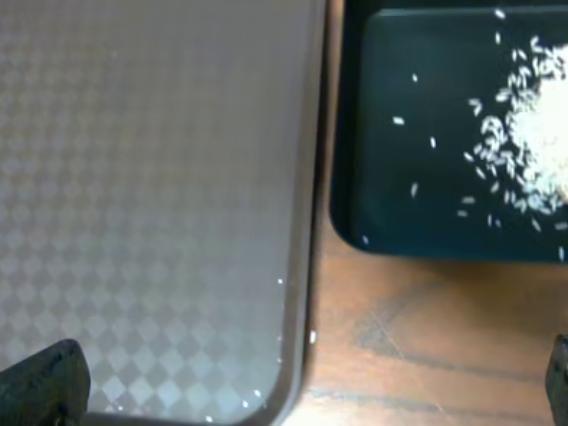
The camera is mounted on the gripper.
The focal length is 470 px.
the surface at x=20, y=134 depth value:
34.8 cm.
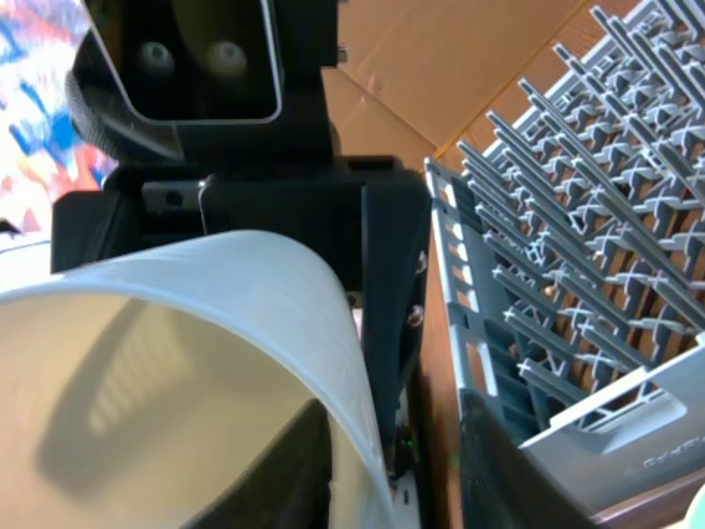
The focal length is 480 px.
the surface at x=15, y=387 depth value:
10.0 cm.
